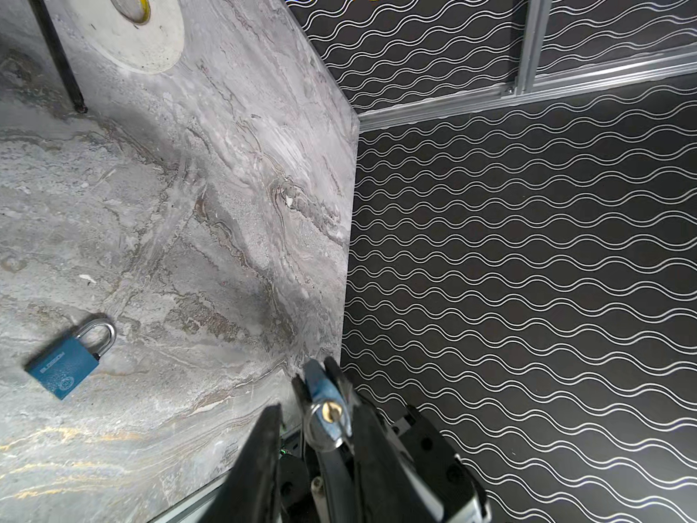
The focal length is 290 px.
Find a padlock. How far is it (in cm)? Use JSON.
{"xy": [69, 362], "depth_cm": 24.4}
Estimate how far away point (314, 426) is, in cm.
11.9
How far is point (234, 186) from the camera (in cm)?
41.9
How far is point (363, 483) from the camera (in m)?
0.071
